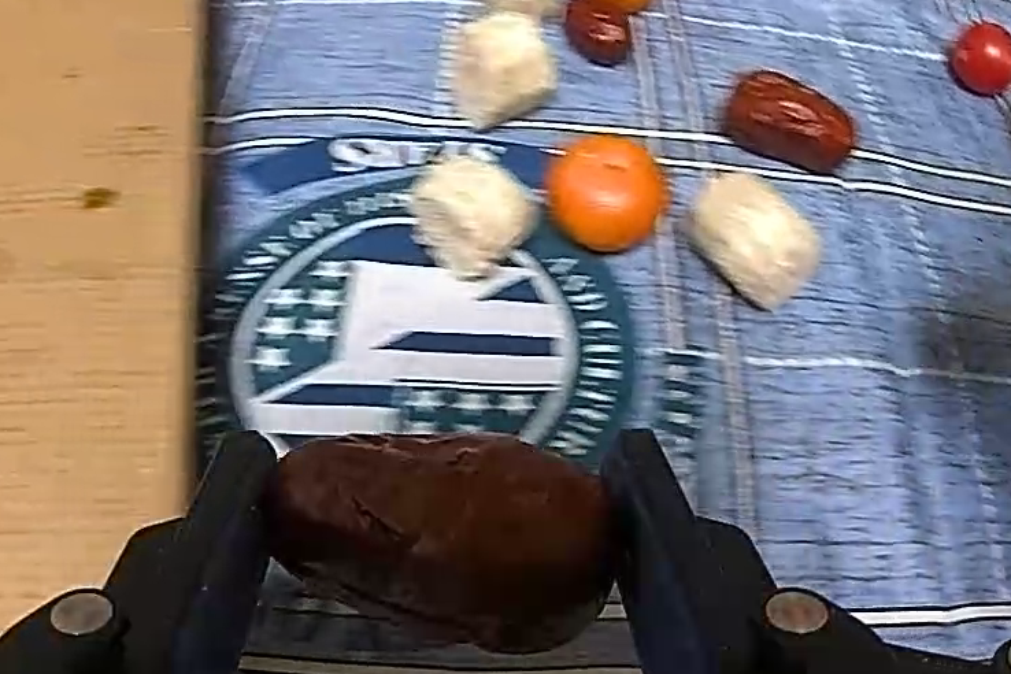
When pixel columns are numbered from the left, which object has the smaller column index, the dark red date at <787, 122> or the orange at <603, 184>? Answer: the orange
A person facing toward the camera: which side of the orange at <603, 184> is the dark red date at <787, 122> on for them, right or left? Answer: left
